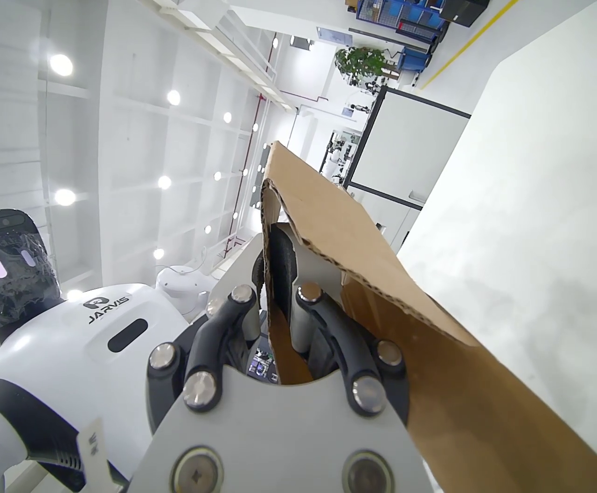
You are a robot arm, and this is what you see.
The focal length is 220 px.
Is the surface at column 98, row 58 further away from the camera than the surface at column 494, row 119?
yes
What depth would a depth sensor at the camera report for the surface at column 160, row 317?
about 0.41 metres
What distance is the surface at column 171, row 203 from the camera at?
about 5.21 metres
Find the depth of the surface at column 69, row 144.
about 3.40 metres
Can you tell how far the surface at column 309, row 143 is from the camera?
about 6.55 metres
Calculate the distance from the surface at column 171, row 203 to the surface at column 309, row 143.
about 4.09 metres
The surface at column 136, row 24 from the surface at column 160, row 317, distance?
about 4.72 metres
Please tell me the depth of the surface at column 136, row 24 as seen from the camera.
about 3.07 metres
